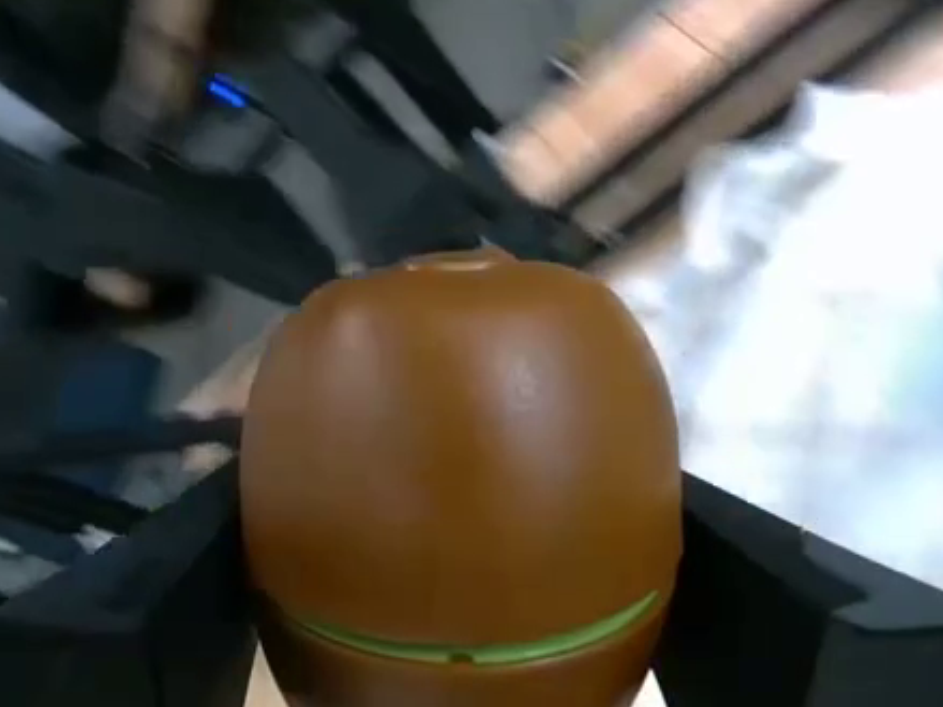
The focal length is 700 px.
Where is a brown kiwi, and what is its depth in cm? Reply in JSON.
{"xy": [460, 486], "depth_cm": 6.3}
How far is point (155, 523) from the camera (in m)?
0.079
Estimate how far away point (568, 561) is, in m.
0.065
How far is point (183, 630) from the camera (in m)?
0.066
